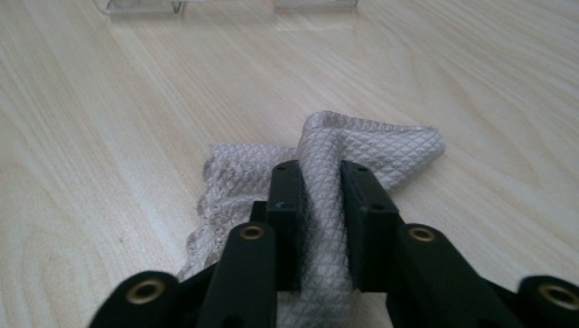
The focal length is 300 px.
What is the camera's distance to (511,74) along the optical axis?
0.488ft

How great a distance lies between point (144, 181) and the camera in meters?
0.122

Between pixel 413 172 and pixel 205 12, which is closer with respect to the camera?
pixel 413 172

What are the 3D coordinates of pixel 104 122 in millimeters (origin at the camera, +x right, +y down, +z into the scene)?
(-85, -20, 136)

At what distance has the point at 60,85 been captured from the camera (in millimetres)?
147

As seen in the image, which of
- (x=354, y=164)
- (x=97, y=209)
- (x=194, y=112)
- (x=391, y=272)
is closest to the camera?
(x=391, y=272)

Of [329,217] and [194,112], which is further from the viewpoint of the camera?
[194,112]

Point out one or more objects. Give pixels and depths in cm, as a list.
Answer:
- cloth (381, 146): 10.2 cm

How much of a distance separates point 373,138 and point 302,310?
0.061 m

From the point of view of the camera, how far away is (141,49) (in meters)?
0.158

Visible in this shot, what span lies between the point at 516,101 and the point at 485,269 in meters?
0.086

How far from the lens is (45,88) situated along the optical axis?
14.6 centimetres

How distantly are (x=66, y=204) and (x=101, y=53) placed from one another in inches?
3.35

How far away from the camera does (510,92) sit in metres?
0.143

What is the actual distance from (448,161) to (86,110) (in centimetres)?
16.6

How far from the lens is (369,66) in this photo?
0.497 ft

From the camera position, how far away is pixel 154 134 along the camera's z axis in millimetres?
133

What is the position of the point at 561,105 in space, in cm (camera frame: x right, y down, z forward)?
(13.0, -2.8, 13.9)
